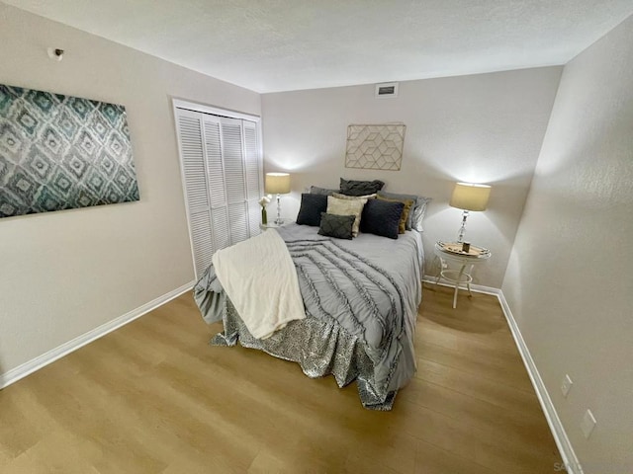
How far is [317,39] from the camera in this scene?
1.89m

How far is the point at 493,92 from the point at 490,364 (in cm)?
259

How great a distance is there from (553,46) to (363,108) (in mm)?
1729

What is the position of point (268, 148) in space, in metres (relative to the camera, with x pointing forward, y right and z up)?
(3.82, -0.74, 1.36)

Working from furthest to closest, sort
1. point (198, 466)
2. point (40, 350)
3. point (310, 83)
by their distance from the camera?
point (310, 83) → point (40, 350) → point (198, 466)

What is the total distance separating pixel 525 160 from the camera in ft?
8.38

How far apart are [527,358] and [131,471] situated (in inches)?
105

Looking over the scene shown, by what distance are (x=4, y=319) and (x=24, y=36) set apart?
1846 mm

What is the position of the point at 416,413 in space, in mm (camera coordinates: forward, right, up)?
(1549, 627, -1102)

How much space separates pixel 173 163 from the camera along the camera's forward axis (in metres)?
2.60

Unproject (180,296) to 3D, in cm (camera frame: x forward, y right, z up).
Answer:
(282, -154, -68)

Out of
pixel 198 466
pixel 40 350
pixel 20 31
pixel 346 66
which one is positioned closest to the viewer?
pixel 198 466

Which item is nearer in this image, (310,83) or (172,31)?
(172,31)

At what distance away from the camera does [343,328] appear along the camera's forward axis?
1589 millimetres

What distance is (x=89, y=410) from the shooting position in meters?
1.53

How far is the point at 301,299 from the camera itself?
5.47 feet

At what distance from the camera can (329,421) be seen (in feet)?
4.91

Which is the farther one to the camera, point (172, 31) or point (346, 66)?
point (346, 66)

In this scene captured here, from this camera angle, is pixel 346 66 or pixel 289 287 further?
pixel 346 66

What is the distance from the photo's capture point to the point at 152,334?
2211 millimetres

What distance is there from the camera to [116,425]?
1454 mm

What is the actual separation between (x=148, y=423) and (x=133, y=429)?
3.1 inches

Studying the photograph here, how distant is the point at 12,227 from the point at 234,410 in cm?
190
